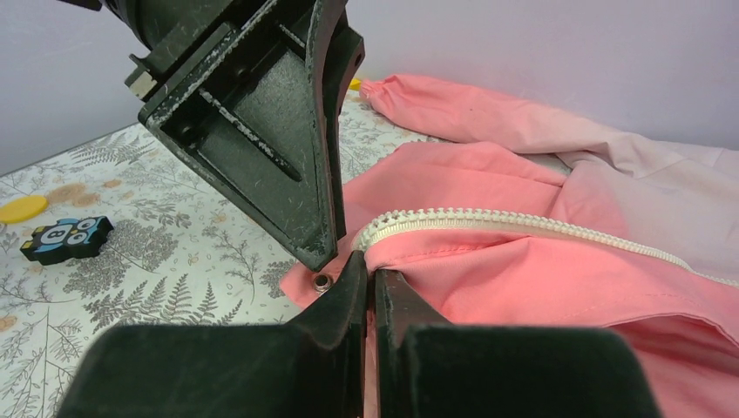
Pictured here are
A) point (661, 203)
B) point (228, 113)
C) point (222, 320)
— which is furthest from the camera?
point (661, 203)

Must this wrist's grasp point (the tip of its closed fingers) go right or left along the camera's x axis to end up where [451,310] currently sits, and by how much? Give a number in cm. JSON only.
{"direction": "right", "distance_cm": 2.8}

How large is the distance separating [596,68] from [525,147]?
17.0 centimetres

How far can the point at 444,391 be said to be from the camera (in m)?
0.031

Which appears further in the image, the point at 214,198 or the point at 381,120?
the point at 381,120

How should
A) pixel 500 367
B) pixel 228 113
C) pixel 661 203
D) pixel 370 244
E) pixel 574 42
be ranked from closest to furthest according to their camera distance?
1. pixel 500 367
2. pixel 370 244
3. pixel 228 113
4. pixel 661 203
5. pixel 574 42

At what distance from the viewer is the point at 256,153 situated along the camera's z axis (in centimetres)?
14.7

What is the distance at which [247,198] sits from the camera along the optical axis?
14.6 cm

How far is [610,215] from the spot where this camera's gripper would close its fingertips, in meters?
0.319

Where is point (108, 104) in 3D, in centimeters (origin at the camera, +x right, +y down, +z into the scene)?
(-48.7, -20.0, 68.5)

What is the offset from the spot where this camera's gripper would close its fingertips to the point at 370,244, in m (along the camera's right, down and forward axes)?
(0.000, -0.008, -0.028)

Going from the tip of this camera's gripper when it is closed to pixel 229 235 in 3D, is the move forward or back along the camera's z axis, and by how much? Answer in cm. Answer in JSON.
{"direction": "forward", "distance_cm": 26.0}

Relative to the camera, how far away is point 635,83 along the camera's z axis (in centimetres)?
50.0

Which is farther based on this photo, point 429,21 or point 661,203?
point 429,21

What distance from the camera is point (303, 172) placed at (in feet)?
0.481

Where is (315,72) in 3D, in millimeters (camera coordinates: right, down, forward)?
(-22, -54, 144)

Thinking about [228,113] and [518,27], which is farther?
[518,27]

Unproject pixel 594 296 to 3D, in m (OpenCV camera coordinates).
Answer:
(0.075, 0.028, 0.126)

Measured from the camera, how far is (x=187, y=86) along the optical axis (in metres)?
0.134

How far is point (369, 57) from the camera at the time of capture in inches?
27.95

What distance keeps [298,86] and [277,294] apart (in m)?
0.240

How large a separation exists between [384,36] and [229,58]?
597 mm

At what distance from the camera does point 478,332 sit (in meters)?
0.034

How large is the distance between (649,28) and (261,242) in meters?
0.535

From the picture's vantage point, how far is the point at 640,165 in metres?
0.424

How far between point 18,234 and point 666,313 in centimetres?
57.7

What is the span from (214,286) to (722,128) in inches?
24.90
